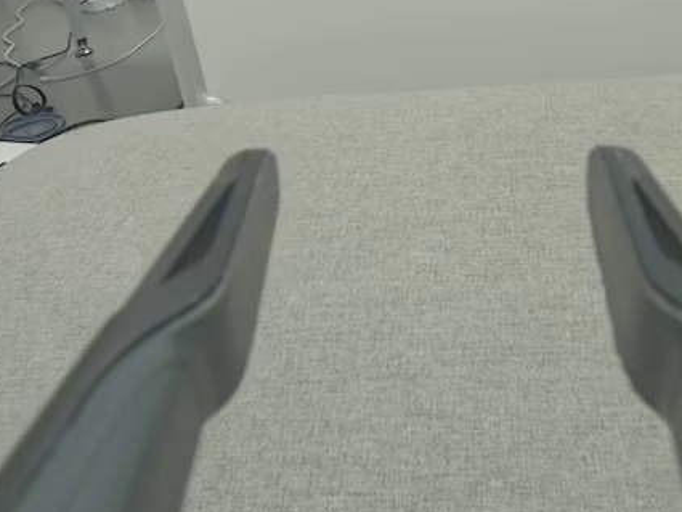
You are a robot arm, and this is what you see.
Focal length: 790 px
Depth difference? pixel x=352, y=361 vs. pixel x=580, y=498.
2.3 inches
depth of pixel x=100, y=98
60.9 inches
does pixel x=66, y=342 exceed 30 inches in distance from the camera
no
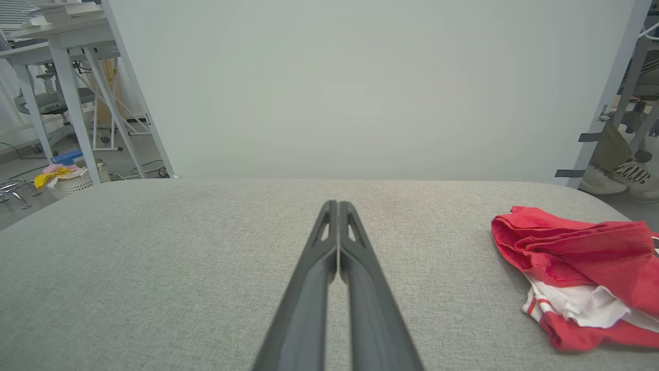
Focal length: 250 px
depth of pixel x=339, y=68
23.6 inches
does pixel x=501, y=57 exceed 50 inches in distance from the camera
no
